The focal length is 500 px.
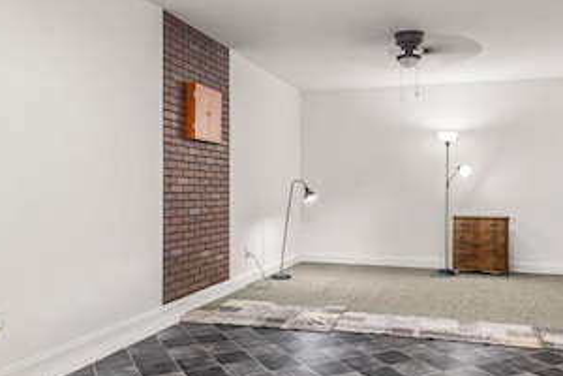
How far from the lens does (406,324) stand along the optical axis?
3.79m

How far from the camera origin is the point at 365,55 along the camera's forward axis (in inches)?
211

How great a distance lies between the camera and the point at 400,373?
289 centimetres

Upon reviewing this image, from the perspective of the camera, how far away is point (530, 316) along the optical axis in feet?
13.1

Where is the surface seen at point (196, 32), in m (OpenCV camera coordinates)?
(-0.75, -1.39, 4.59)

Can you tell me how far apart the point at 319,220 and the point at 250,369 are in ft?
14.3

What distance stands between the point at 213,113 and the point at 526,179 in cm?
421

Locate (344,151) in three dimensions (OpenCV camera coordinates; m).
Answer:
(0.93, -0.52, 7.15)

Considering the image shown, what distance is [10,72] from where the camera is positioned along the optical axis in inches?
109

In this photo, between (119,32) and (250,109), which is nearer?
(119,32)

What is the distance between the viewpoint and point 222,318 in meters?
4.09

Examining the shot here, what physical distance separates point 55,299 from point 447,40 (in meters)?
3.99

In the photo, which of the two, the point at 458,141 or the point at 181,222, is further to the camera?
the point at 458,141

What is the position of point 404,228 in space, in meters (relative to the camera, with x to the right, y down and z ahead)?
(1.74, 0.57, 6.85)

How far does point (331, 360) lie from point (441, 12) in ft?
9.29

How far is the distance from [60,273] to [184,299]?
1420mm

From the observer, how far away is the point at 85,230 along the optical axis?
3285 mm

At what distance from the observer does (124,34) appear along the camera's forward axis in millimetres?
3664

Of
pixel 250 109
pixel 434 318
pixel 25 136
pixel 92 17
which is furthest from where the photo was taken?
pixel 250 109

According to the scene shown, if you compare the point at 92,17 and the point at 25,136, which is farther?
the point at 92,17

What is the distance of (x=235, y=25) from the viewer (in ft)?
14.6

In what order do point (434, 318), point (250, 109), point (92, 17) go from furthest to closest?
point (250, 109)
point (434, 318)
point (92, 17)

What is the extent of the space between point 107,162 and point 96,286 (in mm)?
837
